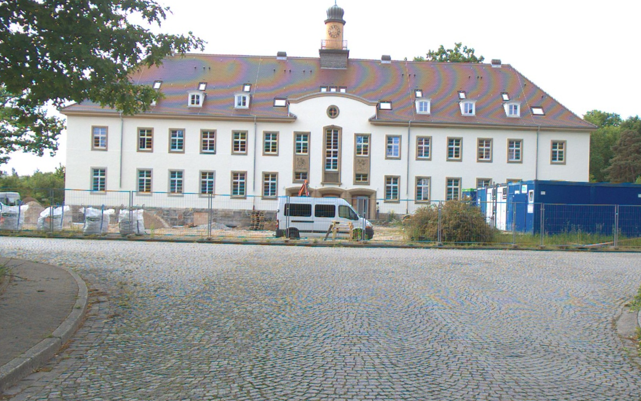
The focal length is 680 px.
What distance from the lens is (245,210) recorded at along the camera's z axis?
65.2m

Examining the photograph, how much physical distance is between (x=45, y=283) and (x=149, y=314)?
386 centimetres

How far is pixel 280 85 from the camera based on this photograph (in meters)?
68.9

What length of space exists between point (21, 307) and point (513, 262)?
48.8 feet

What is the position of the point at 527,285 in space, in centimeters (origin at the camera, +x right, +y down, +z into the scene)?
(445, 174, 1434)

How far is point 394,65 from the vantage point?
72231 millimetres

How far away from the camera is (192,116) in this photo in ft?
213

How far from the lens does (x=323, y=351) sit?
23.7 ft

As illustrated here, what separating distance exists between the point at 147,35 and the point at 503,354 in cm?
738

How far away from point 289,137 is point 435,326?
56878 millimetres

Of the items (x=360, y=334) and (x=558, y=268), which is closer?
(x=360, y=334)

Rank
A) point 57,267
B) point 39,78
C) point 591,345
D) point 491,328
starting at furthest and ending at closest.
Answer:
1. point 57,267
2. point 39,78
3. point 491,328
4. point 591,345

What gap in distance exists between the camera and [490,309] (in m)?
10.5

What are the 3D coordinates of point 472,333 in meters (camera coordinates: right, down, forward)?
(1.93, 1.60, 8.48)

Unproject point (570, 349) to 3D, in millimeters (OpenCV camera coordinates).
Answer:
(2928, 1657, 7769)

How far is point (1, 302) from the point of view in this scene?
1029cm

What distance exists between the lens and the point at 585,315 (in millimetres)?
10346

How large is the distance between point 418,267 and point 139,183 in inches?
2020

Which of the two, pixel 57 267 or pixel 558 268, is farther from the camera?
pixel 558 268

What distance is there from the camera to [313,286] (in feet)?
43.1

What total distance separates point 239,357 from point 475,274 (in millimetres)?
10307

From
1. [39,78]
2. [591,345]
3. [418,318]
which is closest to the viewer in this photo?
[591,345]

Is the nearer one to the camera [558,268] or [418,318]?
[418,318]
